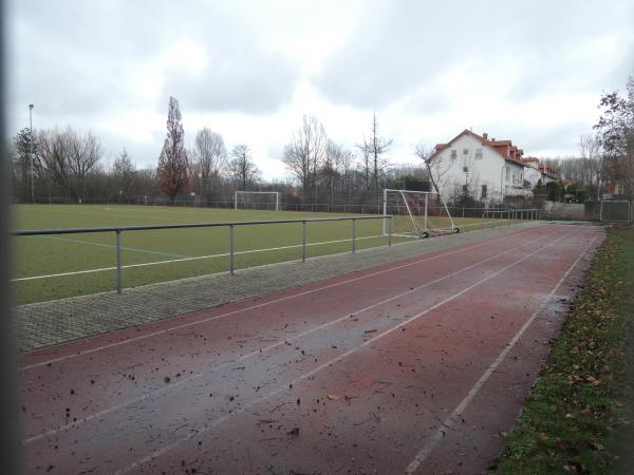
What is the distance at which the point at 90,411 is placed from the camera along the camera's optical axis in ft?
11.7

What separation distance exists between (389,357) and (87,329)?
11.9ft

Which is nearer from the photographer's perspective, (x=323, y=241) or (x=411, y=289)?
(x=411, y=289)

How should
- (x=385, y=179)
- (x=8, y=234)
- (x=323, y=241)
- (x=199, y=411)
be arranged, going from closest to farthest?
(x=8, y=234)
(x=199, y=411)
(x=323, y=241)
(x=385, y=179)

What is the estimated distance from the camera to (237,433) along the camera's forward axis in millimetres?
3301

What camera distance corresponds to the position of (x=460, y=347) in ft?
16.9

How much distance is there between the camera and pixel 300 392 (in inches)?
156

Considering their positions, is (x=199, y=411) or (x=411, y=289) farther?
(x=411, y=289)

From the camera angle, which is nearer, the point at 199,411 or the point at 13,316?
the point at 13,316

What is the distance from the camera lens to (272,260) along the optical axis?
1209 centimetres

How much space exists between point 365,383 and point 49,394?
107 inches

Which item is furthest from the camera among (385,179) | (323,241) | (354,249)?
(385,179)

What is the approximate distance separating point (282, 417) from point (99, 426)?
4.41 ft

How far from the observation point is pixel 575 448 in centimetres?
306

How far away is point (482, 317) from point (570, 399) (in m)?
2.71

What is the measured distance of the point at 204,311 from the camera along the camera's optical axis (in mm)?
6520

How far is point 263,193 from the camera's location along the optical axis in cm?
5550

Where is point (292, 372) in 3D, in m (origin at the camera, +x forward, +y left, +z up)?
(4.40, 0.24, -1.30)

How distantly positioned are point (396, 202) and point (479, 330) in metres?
18.3

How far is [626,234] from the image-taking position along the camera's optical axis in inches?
875

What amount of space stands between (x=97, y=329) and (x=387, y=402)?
370cm

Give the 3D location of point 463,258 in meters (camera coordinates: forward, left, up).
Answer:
(13.05, -4.19, -0.59)

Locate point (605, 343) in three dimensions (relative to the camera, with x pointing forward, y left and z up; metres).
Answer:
(5.12, -3.25, -1.19)
